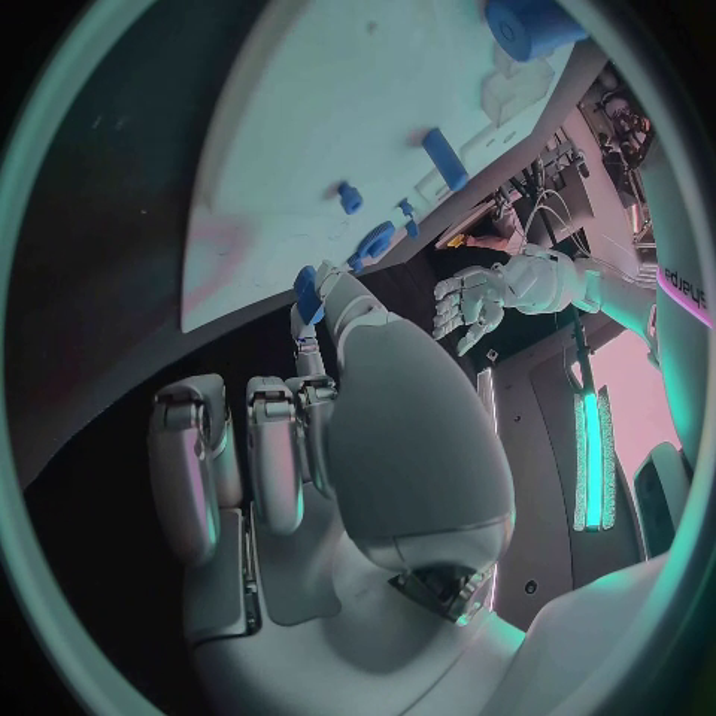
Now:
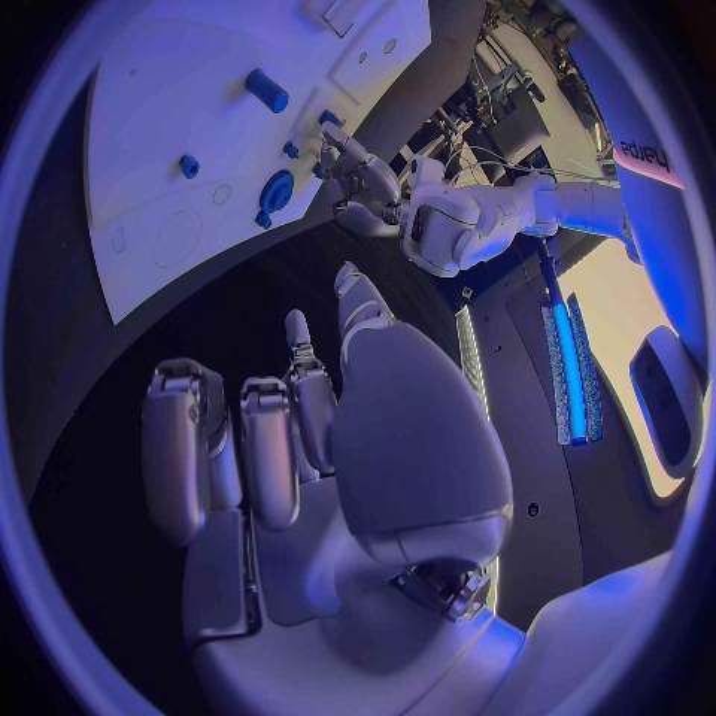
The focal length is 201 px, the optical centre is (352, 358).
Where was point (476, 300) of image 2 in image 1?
[500, 365]
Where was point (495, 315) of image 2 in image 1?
[518, 384]
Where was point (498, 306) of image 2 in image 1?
[522, 376]
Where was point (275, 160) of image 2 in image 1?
[389, 211]
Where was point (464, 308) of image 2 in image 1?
[487, 369]
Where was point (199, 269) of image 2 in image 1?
[281, 292]
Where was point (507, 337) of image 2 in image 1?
[528, 409]
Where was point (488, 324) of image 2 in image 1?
[510, 392]
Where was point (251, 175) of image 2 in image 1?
[367, 219]
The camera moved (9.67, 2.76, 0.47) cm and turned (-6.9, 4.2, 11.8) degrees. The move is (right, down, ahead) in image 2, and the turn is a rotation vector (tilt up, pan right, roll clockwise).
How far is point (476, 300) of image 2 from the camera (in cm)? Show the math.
Match in image 1: (500, 365)
Lens distortion: too large to triangulate
Depth by eye ~ 240.8 cm
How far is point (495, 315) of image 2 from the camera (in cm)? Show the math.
Match in image 1: (518, 384)
Lens distortion: too large to triangulate
Depth by eye ~ 193.9 cm
